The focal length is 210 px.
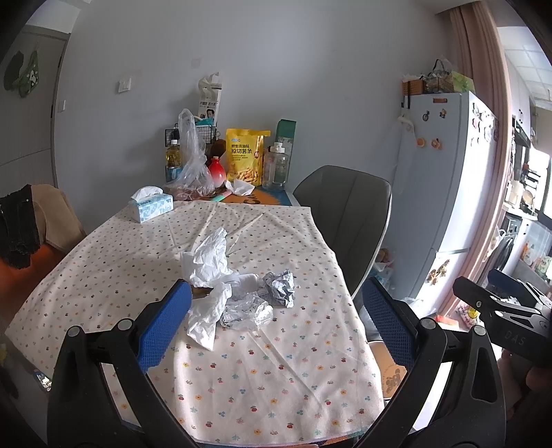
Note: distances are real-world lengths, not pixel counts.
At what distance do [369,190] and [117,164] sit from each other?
4.899 feet

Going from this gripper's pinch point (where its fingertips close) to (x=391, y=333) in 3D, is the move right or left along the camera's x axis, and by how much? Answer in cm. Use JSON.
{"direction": "right", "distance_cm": 5.2}

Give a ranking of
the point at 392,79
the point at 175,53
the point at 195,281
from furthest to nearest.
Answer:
the point at 392,79
the point at 175,53
the point at 195,281

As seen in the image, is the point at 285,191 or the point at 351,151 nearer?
the point at 285,191

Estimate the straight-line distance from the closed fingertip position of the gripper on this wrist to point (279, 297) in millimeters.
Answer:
218

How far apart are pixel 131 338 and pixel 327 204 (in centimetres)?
95.3

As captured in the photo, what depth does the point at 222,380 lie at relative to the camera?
0.666 ft

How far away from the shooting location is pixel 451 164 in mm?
762

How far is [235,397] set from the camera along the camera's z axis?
18.3 cm

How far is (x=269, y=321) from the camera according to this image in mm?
308

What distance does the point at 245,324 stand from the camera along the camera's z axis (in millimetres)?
259

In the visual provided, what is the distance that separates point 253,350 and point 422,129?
4.317 ft

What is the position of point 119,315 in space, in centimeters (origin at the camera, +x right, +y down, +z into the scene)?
(-25.9, 15.8, 25.6)

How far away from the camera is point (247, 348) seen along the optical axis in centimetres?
25.7

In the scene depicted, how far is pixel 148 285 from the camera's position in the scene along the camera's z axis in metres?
0.338

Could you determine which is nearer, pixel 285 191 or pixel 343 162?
pixel 285 191

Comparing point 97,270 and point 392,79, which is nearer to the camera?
point 97,270

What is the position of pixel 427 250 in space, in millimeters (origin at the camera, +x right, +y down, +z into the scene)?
(839, 164, 947)

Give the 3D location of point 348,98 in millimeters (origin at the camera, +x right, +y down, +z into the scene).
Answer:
(430, -728, 1054)

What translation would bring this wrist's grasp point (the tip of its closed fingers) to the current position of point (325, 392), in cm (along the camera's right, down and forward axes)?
(6.3, 18.1, 6.5)

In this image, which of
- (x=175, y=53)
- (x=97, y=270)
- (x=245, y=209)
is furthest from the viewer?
(x=175, y=53)

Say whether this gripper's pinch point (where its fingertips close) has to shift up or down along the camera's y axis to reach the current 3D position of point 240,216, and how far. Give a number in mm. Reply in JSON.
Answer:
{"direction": "up", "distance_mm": 50}

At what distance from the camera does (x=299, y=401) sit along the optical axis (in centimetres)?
18.5

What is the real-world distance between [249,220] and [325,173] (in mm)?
510

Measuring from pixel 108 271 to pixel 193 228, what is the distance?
275mm

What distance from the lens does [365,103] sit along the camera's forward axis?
1.065 meters

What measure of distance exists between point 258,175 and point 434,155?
95.9cm
